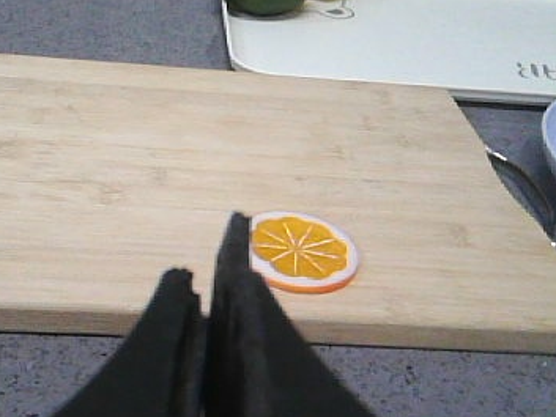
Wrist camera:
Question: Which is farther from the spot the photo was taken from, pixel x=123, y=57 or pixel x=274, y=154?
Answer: Pixel x=123, y=57 is farther.

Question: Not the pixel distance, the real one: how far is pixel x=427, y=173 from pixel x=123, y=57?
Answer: roughly 24.6 centimetres

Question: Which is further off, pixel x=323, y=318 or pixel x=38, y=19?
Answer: Pixel x=38, y=19 is farther.

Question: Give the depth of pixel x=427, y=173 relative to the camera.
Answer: About 44.7 centimetres from the camera.

